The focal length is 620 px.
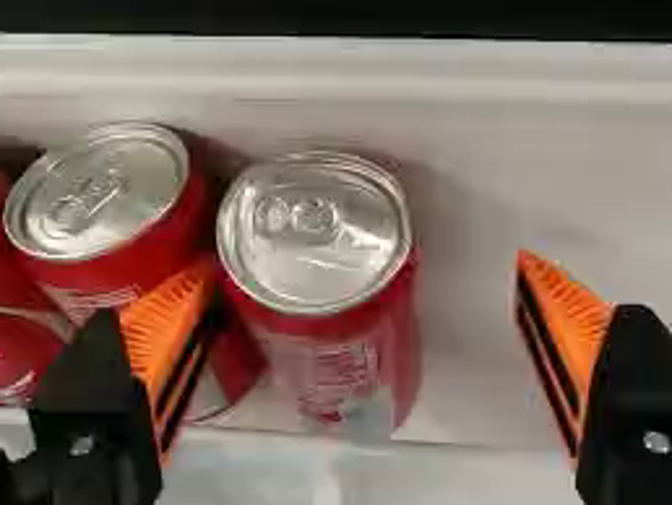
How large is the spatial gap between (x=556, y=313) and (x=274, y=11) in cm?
10.3

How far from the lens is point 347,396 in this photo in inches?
7.78

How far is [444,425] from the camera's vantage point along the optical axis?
0.232 m

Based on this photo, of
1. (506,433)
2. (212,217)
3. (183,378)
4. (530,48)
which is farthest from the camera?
(506,433)

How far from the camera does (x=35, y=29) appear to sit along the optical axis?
161mm

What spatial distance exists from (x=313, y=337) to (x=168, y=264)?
4.6 centimetres

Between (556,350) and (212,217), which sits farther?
(212,217)

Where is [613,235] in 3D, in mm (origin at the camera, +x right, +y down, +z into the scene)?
(90, -6, 201)

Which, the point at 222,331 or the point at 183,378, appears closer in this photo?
the point at 183,378

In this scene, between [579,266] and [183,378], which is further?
[579,266]

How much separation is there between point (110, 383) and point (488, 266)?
0.135 meters

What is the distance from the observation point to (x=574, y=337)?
14.9cm

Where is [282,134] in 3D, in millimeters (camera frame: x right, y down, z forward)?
(-16, -35, 181)

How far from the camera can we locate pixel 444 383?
9.53 inches

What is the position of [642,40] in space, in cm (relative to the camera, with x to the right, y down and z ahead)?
(7.3, -5.0, 13.9)

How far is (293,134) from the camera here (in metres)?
0.180

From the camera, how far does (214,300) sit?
0.187m

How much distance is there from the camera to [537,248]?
8.29 inches

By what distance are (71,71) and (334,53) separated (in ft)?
0.237

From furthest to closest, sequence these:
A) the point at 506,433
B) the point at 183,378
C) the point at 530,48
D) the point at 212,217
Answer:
the point at 506,433 → the point at 212,217 → the point at 183,378 → the point at 530,48

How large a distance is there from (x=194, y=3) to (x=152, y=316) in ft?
0.257

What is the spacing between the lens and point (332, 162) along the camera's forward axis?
0.180 m

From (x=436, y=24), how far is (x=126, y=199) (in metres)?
0.097
